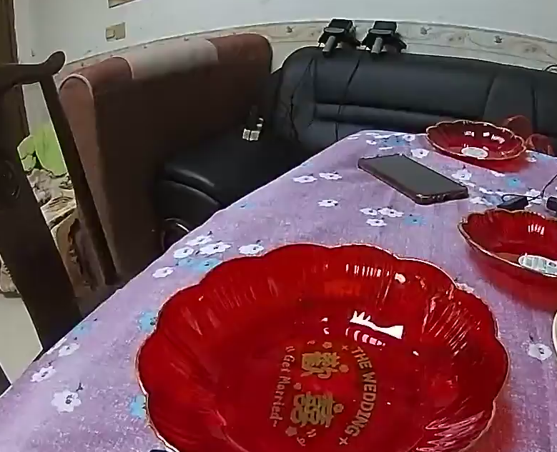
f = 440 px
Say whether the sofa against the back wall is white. No, it is black.
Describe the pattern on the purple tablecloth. White and blue flowers.
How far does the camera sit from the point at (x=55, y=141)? 7.4 feet
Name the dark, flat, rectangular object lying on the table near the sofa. A phone.
